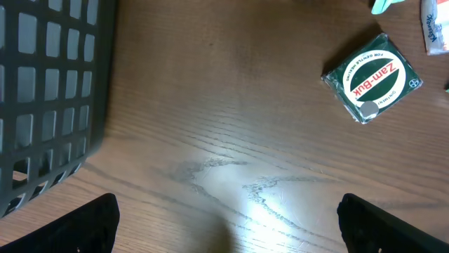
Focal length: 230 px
How much left-right adjustment before the fingers are lined up with the small green Zam-Buk box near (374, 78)? Tell me briefly.
It's 142 mm to the right.
Need depth of the small green Zam-Buk box from the camera. Tell me briefly.
Roughly 215 mm.
